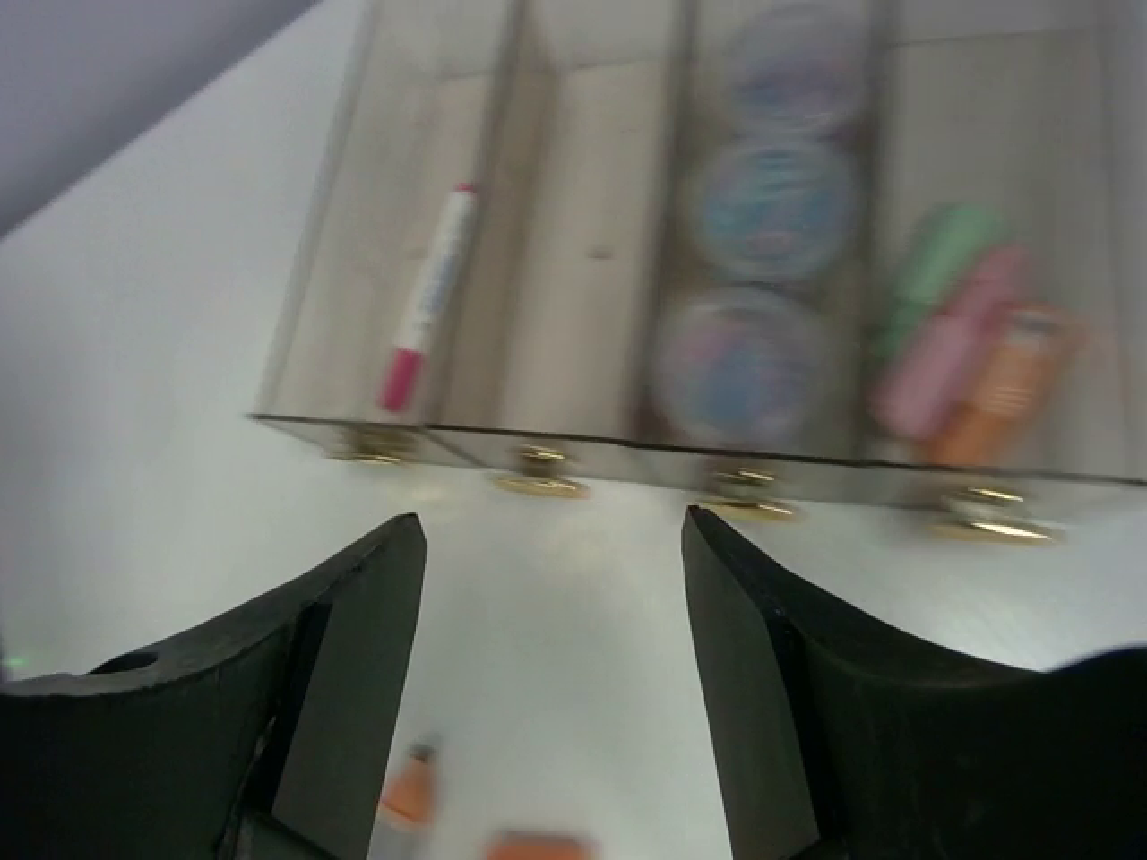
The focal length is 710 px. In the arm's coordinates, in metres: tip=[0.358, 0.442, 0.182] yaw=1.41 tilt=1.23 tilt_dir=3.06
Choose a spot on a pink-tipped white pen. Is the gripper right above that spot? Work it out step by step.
Pink-tipped white pen: at (439, 269)
Where the gripper would land: (653, 606)
Offset right in the picture ≈ -0.098 m
Offset up in the picture ≈ 0.167 m
Picture right, in the arm's axes = (cos(yaw), sin(yaw)) = (cos(1.41), sin(1.41)) = (0.160, 0.987)
Picture up, in the arm's axes = (-sin(yaw), cos(yaw)) = (-0.987, 0.160)
Move = offset right × picture right + offset up × picture up = -0.098 × (0.160, 0.987) + 0.167 × (-0.987, 0.160) = (-0.181, -0.070) m
Target = tip + move = (0.358, 0.442) + (-0.181, -0.070) = (0.177, 0.372) m
Distance to move = √((-0.181)² + (-0.070)²) = 0.194 m
Lined up (within 0.02 m)? 0.194 ≥ 0.02, so no
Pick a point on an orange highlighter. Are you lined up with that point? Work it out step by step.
Orange highlighter: at (1042, 339)
Where the gripper would land: (653, 606)
Offset right in the picture ≈ 0.156 m
Offset up in the picture ≈ 0.091 m
Picture right, in the arm's axes = (cos(yaw), sin(yaw)) = (cos(1.41), sin(1.41)) = (0.160, 0.987)
Picture up, in the arm's axes = (-sin(yaw), cos(yaw)) = (-0.987, 0.160)
Move = offset right × picture right + offset up × picture up = 0.156 × (0.160, 0.987) + 0.091 × (-0.987, 0.160) = (-0.065, 0.169) m
Target = tip + move = (0.358, 0.442) + (-0.065, 0.169) = (0.293, 0.611) m
Distance to move = √((-0.065)² + 0.169²) = 0.181 m
Lined up (within 0.02 m)? 0.181 ≥ 0.02, so no
